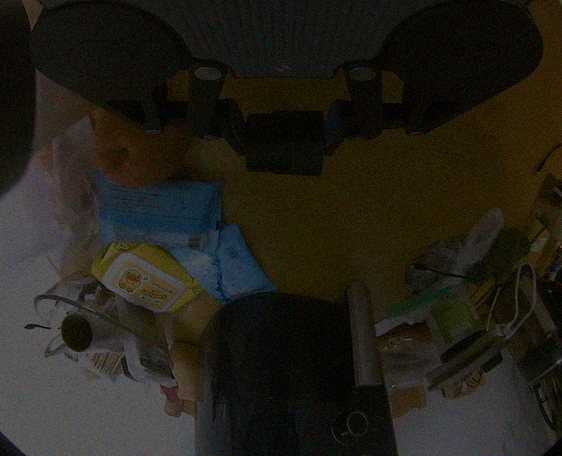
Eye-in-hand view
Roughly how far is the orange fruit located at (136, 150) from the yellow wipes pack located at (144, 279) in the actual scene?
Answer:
0.169 meters
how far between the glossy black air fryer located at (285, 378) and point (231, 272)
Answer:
0.137 meters
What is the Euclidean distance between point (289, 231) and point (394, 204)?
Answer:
0.122 meters
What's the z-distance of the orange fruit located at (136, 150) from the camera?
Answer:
0.153 meters
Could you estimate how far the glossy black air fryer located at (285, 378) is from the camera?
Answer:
0.249 meters
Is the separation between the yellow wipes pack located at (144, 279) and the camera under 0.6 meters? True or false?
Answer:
True
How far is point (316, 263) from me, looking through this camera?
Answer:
0.320 meters
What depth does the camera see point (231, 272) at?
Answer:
0.291 meters
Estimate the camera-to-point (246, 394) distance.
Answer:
0.234 meters
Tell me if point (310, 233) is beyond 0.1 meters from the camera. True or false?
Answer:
True
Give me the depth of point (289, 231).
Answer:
0.287 meters
